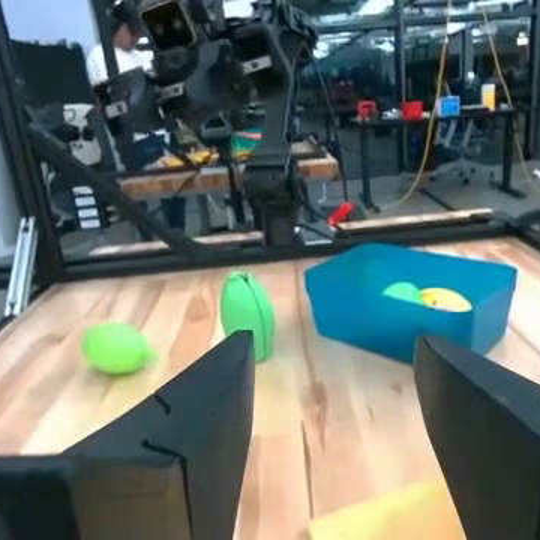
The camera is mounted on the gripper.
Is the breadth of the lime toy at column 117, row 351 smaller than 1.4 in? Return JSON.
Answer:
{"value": false}
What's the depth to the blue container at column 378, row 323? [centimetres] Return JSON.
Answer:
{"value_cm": 45.5}
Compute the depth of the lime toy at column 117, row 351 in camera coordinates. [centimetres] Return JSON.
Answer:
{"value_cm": 46.3}
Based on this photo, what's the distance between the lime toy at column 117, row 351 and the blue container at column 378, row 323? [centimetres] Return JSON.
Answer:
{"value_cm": 24.8}
